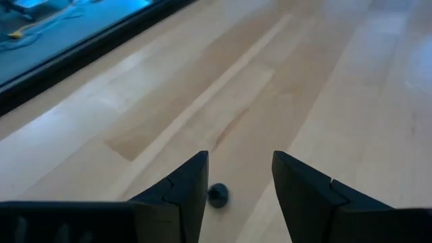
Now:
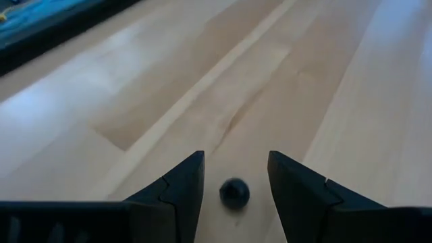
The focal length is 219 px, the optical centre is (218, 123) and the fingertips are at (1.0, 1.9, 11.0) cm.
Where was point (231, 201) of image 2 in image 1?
[214, 201]
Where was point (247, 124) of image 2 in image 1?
[233, 138]
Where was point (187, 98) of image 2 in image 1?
[185, 116]
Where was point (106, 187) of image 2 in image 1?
[114, 192]
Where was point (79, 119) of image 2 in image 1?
[92, 136]
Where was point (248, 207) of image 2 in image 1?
[230, 206]
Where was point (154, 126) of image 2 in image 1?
[155, 140]
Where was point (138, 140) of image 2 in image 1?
[142, 152]
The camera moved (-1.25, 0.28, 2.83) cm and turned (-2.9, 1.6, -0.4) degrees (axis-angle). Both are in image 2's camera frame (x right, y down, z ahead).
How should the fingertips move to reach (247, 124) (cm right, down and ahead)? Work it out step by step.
Match in image 1: (233, 138)
Lens distortion: small
Corrected for the turn = (233, 138) rotated by (2.9, -1.6, 0.4) degrees = (227, 127)
Parallax in x = 227 - 247 = -20 px
Pixels from centre = 227 - 218 = 9 px
Depth = (focal length * move right - pixels from centre * move ahead) / parallax = (219 * (-1.25) - 9 * 2.83) / (-20) = (-273.75 - 25.47) / (-20) = -299.22 / (-20) = 15.0 cm
Right of the camera = (x - centre x) * depth / focal length = (247 - 218) * 15.0 / 219 = 2.0 cm
Down from the camera = (y - centre y) * depth / focal length = (124 - 123) * 15.0 / 219 = 0.1 cm
Offset = (right, down, depth) - fingertips = (2.0, 0.1, 15.0) - (1.0, 1.9, 11.0) = (1.0, -1.8, 4.0) cm
Between the fingers? no
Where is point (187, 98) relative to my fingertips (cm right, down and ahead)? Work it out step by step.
Match in image 1: (185, 116)
Lens distortion: small
Corrected for the turn = (185, 116) rotated by (2.9, -1.6, 0.4) degrees = (179, 105)
Parallax in x = 179 - 187 = -8 px, too small to triangulate
Depth by eye ≈ 16.4 cm
Right of the camera = (x - centre x) * depth / focal length = (187 - 218) * 16.4 / 219 = -2.3 cm
Down from the camera = (y - centre y) * depth / focal length = (98 - 123) * 16.4 / 219 = -1.9 cm
Offset = (right, down, depth) - fingertips = (-2.3, -1.9, 16.4) - (1.0, 1.9, 11.0) = (-3.3, -3.8, 5.4) cm
Between the fingers? no
